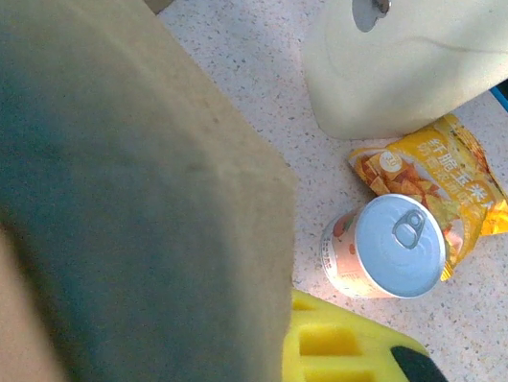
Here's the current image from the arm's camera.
- foreground pick, the yellow snack bag vs the small can: the small can
- width across the small can: 93 millimeters
